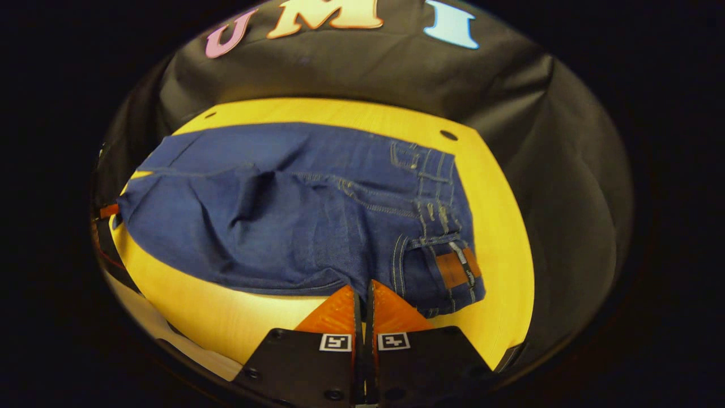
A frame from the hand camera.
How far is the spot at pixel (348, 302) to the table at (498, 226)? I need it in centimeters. Around 28.8 centimeters, point to point.
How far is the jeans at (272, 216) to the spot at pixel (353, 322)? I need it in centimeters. Around 17.3 centimeters, point to point.
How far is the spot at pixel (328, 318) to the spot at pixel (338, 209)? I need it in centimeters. Around 14.5 centimeters, point to point.
